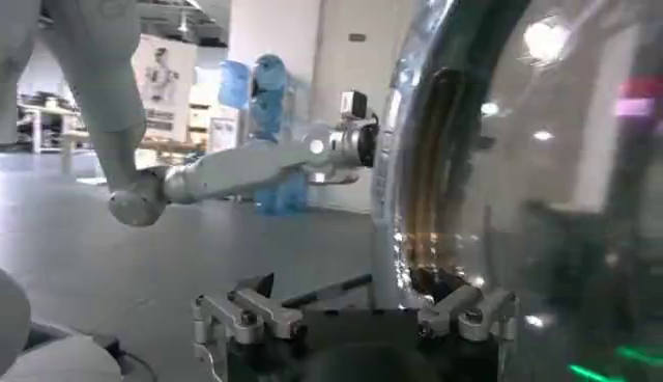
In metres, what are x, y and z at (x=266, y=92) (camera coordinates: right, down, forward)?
(-0.640, -0.973, 3.189)

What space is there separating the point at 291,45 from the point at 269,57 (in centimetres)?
27.3

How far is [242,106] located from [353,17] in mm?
1310

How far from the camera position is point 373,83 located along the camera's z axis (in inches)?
125.87

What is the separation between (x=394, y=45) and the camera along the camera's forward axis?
310.6 centimetres

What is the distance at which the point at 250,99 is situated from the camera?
315.5cm

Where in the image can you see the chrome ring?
[398, 166]

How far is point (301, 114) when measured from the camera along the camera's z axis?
3375 mm

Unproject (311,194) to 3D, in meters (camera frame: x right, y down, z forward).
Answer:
(-0.244, -0.032, 3.468)

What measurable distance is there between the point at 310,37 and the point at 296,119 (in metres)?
0.777

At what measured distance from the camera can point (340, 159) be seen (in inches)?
21.90

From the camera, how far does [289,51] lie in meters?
3.317

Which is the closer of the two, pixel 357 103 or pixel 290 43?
pixel 357 103

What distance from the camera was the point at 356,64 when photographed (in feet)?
10.519

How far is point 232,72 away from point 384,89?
55.98 inches

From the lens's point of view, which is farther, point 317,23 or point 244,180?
point 317,23

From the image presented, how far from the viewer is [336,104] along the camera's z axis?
3300 millimetres

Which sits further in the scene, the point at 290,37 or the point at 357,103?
the point at 290,37
